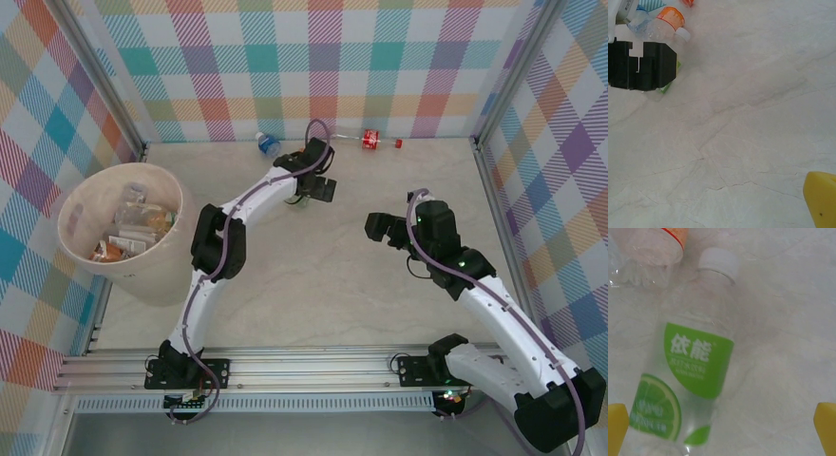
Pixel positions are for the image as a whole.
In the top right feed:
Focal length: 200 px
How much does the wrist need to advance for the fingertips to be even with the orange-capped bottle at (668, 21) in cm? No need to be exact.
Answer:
41
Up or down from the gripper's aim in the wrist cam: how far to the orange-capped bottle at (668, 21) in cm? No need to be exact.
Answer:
5 up
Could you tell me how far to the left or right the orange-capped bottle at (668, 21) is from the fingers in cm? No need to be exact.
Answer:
7 to the left
